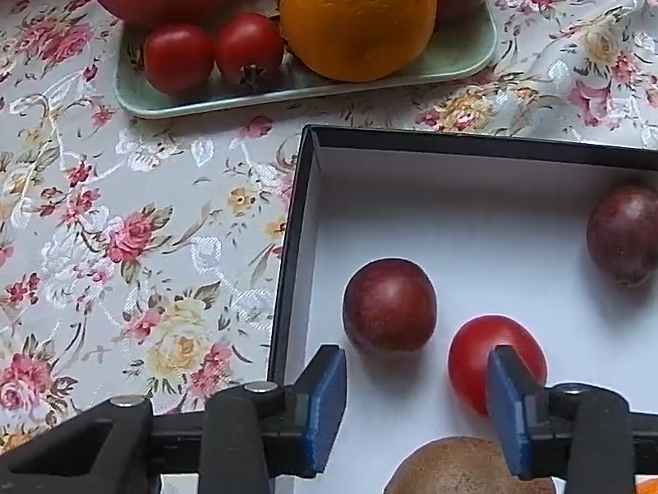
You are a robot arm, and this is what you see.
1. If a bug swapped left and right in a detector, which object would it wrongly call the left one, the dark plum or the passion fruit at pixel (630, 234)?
the passion fruit
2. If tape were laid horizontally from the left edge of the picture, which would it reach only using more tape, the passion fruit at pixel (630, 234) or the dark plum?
the passion fruit
